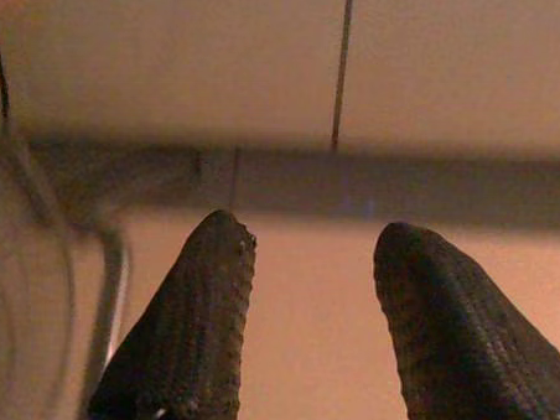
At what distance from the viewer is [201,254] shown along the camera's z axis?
8.2cm

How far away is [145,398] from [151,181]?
793mm

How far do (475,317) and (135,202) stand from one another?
2.560ft

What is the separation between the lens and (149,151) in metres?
0.85

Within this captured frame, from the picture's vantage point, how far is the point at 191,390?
61 mm

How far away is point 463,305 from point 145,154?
2.700 feet

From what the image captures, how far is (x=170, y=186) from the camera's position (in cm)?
82.7

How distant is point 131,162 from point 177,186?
8.9 centimetres

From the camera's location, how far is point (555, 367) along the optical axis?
0.06 m

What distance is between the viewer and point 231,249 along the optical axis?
0.08 metres

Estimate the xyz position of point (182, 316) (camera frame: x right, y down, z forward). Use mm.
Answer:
(-13, 14, 69)

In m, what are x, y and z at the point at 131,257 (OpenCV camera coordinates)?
(-0.225, 0.071, 0.764)

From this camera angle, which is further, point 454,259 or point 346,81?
point 346,81

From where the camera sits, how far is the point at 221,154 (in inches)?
33.26

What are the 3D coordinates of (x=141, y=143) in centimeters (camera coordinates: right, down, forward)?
(-23.4, -11.3, 84.9)

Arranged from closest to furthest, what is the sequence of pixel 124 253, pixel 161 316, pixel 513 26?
pixel 161 316 < pixel 513 26 < pixel 124 253

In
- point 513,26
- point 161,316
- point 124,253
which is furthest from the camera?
point 124,253

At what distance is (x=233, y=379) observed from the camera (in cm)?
6.9

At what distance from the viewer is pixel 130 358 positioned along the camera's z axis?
66mm

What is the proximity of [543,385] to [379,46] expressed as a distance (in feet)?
1.73

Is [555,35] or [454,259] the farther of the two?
[555,35]
